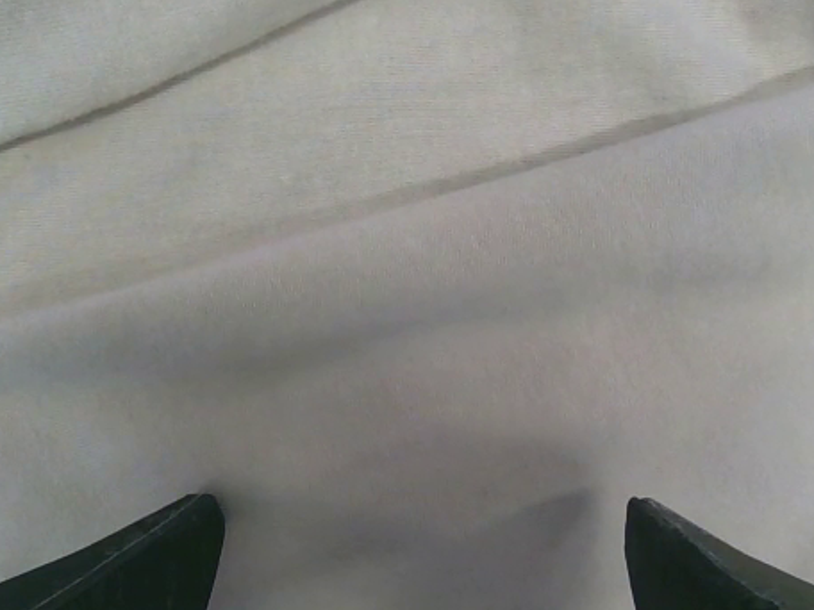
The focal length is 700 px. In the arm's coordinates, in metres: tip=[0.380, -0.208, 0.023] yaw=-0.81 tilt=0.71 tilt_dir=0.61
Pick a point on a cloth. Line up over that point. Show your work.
Cloth: pixel (425, 263)
Going straight down, the gripper lands at: (417, 498)
Gap right in the picture ≈ 0.002 m
Gap up in the picture ≈ 0.052 m
Picture right, in the arm's axes = (cos(yaw), sin(yaw)) = (cos(-0.81), sin(-0.81)) = (0.689, -0.724)
Picture up, in the arm's axes = (-sin(yaw), cos(yaw)) = (0.724, 0.689)
Move = gap right × picture right + gap up × picture up = 0.002 × (0.689, -0.724) + 0.052 × (0.724, 0.689) = (0.039, 0.034) m
Target = tip + move = (0.380, -0.208) + (0.039, 0.034) = (0.419, -0.174) m
Distance to move = √(0.039² + 0.034²) = 0.052 m
Lined up before the move (within 0.02 m)? 0.052 ≥ 0.02, so no
